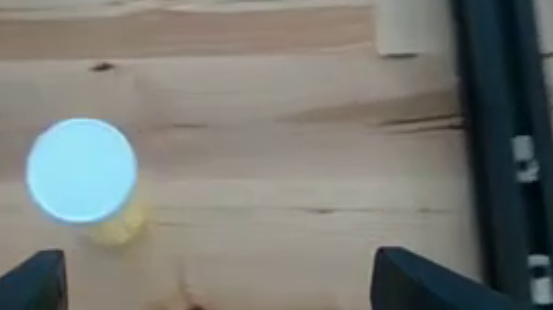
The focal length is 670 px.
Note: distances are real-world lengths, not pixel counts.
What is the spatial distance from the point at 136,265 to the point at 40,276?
13.3cm

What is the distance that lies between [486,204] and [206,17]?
0.115m

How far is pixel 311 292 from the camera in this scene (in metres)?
0.224

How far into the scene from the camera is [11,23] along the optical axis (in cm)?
23.7

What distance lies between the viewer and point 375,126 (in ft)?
0.791

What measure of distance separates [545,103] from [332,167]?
70 millimetres

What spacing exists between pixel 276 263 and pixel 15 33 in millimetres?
126

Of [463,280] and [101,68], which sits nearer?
[463,280]

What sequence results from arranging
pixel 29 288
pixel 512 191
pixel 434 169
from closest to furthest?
pixel 29 288 < pixel 512 191 < pixel 434 169

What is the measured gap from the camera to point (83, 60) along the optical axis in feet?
0.776

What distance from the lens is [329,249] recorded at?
0.748ft

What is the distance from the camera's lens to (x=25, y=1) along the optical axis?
24.0 centimetres

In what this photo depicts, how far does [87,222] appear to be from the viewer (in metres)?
0.158

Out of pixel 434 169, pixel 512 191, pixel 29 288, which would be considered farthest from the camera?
pixel 434 169

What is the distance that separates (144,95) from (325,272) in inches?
3.45

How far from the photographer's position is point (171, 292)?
0.218 metres

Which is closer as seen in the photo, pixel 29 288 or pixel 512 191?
pixel 29 288

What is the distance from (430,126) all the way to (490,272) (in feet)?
0.173

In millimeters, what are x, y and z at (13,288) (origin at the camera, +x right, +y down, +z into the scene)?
(-35, 18, 84)

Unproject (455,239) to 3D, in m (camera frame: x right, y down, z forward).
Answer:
(0.058, 0.028, 0.233)

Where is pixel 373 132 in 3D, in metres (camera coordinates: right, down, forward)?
(0.032, -0.008, 0.241)

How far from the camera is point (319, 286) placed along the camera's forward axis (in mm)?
225

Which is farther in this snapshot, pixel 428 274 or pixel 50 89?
pixel 50 89
